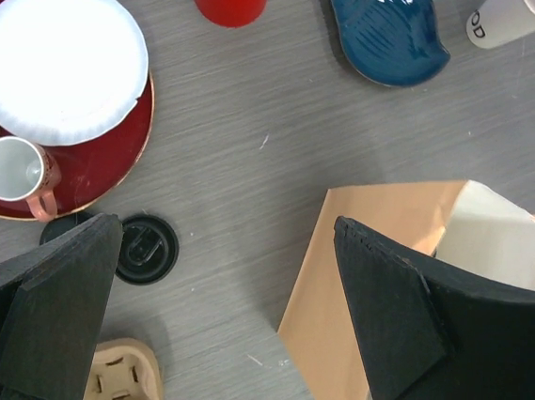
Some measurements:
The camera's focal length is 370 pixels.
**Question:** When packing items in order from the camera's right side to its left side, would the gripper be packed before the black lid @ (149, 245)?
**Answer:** yes

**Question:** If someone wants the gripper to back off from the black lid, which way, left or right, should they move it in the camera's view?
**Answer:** right

